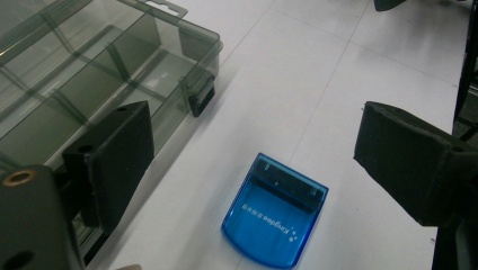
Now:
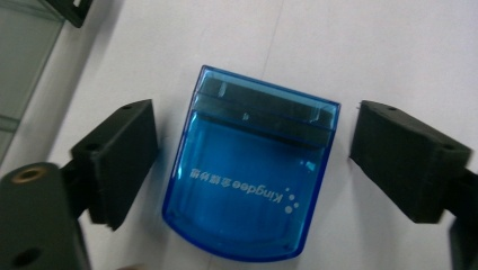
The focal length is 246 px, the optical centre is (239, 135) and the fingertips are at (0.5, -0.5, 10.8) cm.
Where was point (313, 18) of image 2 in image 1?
[323, 138]
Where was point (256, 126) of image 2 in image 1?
[281, 189]
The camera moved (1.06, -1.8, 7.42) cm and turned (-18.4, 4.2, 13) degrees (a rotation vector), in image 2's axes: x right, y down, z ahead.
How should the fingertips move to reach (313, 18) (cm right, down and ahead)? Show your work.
Match in image 1: (323, 138)
Lens distortion: small
Corrected for the turn = (323, 138) rotated by (18.4, -4.2, -13) degrees = (297, 40)
Parallax in y = 40 − 18 = 22 px
Pixels from centre = 40 − 135 = -95 px
Depth = (focal length × move down − pixels from centre × move ahead) / parallax = (246 × (-1.8) − (-95) × 7.42) / 22 = (-442.8 − (-704.9)) / 22 = 262.1 / 22 = 11.9 cm
Right of the camera = (x − centre x) × depth / focal length = (313 − 239) × 11.9 / 246 = 3.6 cm
Down from the camera = (y − centre y) × depth / focal length = (18 − 135) × 11.9 / 246 = -5.7 cm
Offset = (right, down, depth) − fingertips = (3.6, -5.7, 11.9) − (0.5, -0.5, 10.8) = (3.1, -5.2, 1.1) cm
Between the fingers? no
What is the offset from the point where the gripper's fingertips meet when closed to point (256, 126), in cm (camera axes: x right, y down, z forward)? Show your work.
Match in image 1: (281, 189)
Lens distortion: small
Corrected for the turn = (281, 189) rotated by (18.4, -4.2, -13) degrees = (264, 101)
Parallax in y = 101 − 126 = -25 px
Pixels from centre = 101 − 135 = -34 px
Depth = (focal length × move down − pixels from centre × move ahead) / parallax = (246 × (-1.8) − (-34) × 7.42) / (-25) = (-442.8 − (-252.28)) / (-25) = -190.52 / (-25) = 7.6 cm
Right of the camera = (x − centre x) × depth / focal length = (256 − 239) × 7.6 / 246 = 0.5 cm
Down from the camera = (y − centre y) × depth / focal length = (126 − 135) × 7.6 / 246 = -0.3 cm
Offset = (right, down, depth) − fingertips = (0.5, -0.3, 7.6) − (0.5, -0.5, 10.8) = (0.0, 0.2, -3.2) cm
Between the fingers? maybe
